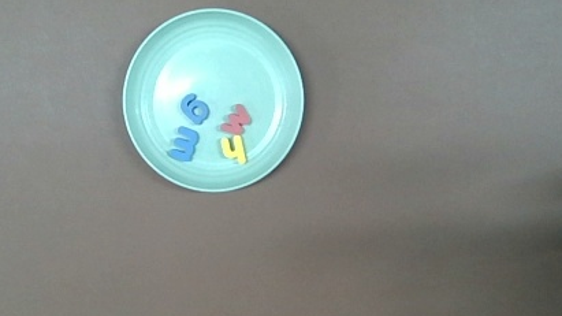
> depth from camera for the round mint-green plate
(a) 11.1 inches
(b) 23.3 inches
(b)
> How wide should I open the fingers to get around the round mint-green plate?
(a) 5.4 inches
(b) 7.8 inches
(c) 11.2 inches
(b)
